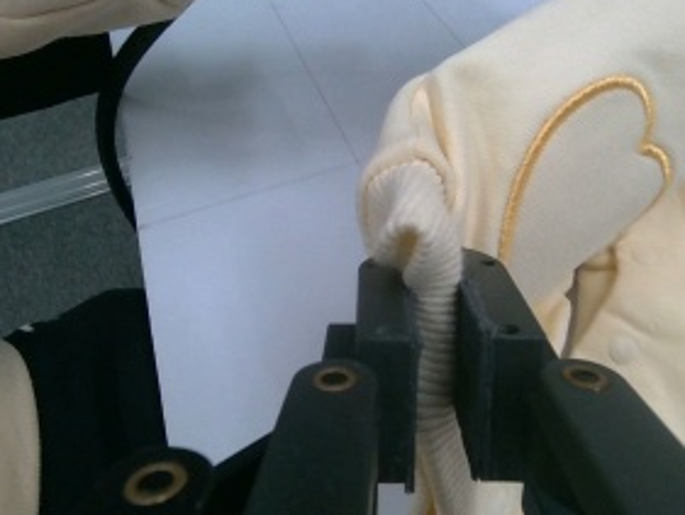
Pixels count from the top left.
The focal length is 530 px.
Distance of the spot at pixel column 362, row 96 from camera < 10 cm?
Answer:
no
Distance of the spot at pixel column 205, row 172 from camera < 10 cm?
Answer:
no
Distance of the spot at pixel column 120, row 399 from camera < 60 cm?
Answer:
yes
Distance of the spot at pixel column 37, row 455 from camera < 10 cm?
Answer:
no
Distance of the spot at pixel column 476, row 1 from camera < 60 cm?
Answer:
yes
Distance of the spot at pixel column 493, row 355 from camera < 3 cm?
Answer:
no
